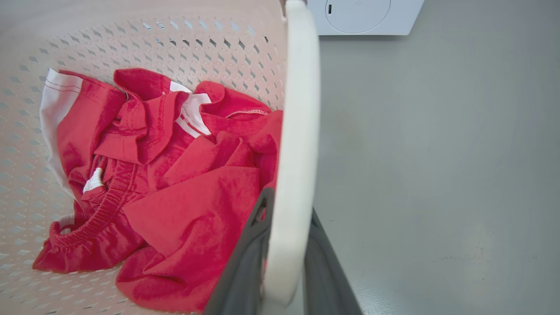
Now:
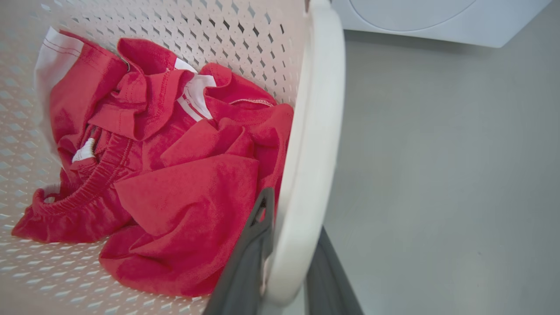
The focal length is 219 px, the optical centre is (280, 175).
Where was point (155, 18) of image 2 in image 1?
[146, 46]
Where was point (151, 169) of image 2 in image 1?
[156, 189]
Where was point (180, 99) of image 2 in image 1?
[178, 119]
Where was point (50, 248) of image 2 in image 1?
[69, 278]
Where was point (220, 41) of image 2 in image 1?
[210, 59]
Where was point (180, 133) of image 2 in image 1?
[181, 151]
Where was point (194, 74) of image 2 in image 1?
[189, 94]
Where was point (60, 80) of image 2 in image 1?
[65, 117]
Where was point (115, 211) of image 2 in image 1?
[128, 234]
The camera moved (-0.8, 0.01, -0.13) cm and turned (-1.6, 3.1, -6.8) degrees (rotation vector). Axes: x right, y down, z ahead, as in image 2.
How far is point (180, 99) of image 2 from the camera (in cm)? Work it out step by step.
In image 1: (178, 119)
Lens distortion: small
With the camera's turn undone = (178, 119) rotated by (1.6, -3.1, 6.8) degrees = (170, 98)
Disparity in x = 170 - 180 = -10 px
Pixels from centre = 170 - 280 = -110 px
Depth = (focal length * move right - pixels from centre * move ahead) / disparity = (219 * (-0.8) - (-110) * (-0.13)) / (-10) = (-175.2 - 14.3) / (-10) = -189.5 / (-10) = 18.9 cm
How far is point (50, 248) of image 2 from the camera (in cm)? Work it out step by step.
In image 1: (69, 278)
Lens distortion: too large to triangulate
Estimated depth ~ 16.8 cm
